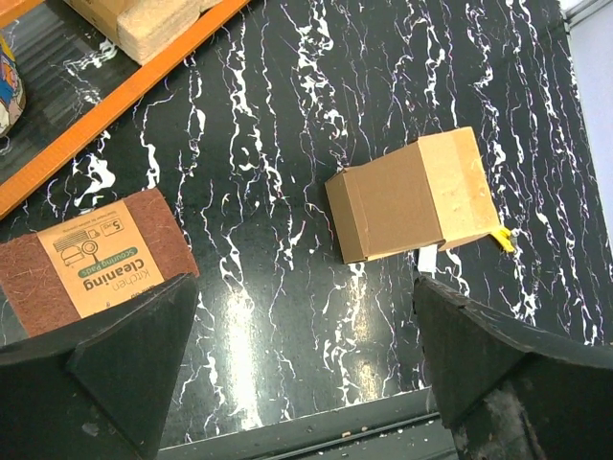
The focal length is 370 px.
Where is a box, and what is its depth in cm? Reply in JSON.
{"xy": [422, 195], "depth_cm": 37.4}
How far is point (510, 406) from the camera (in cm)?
7.9
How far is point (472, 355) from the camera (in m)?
0.096
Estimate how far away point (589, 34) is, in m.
0.799
